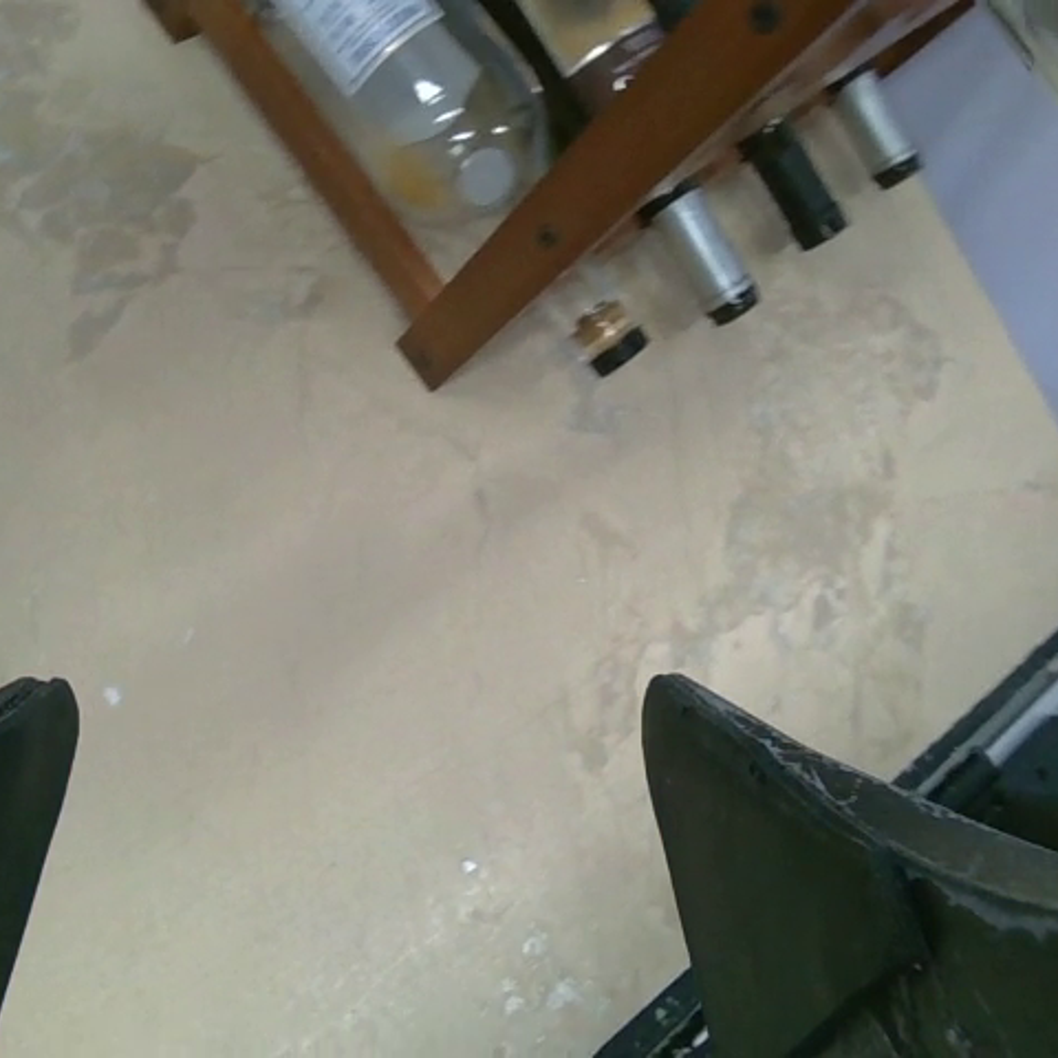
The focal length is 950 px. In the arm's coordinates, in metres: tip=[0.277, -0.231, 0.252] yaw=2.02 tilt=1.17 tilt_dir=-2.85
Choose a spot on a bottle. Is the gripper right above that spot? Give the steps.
Bottle: pixel (439, 122)
Going straight down, the gripper lands at: (148, 782)
Error right in the picture ≈ 0.090 m
Error up in the picture ≈ 0.279 m
Picture right, in the arm's axes = (cos(yaw), sin(yaw)) = (cos(2.02), sin(2.02)) = (-0.434, 0.901)
Picture up, in the arm's axes = (-sin(yaw), cos(yaw)) = (-0.901, -0.434)
Move = error right · picture right + error up · picture up = 0.090 · (-0.434, 0.901) + 0.279 · (-0.901, -0.434) = (-0.290, -0.040) m
Goal = tip + move = (0.277, -0.231) + (-0.290, -0.040) = (-0.013, -0.271) m
Length of the move = √((-0.290)² + (-0.040)²) = 0.293 m
Lined up (within 0.02 m)? 0.293 ≥ 0.02, so no
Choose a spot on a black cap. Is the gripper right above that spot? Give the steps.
Black cap: pixel (633, 342)
Going straight down, the gripper lands at: (148, 782)
Error right in the picture ≈ 0.190 m
Error up in the picture ≈ 0.195 m
Picture right, in the arm's axes = (cos(yaw), sin(yaw)) = (cos(2.02), sin(2.02)) = (-0.434, 0.901)
Picture up, in the arm's axes = (-sin(yaw), cos(yaw)) = (-0.901, -0.434)
Move = error right · picture right + error up · picture up = 0.190 · (-0.434, 0.901) + 0.195 · (-0.901, -0.434) = (-0.258, 0.087) m
Goal = tip + move = (0.277, -0.231) + (-0.258, 0.087) = (0.019, -0.144) m
Length of the move = √((-0.258)² + 0.087²) = 0.272 m
Lined up (within 0.02 m)? 0.272 ≥ 0.02, so no
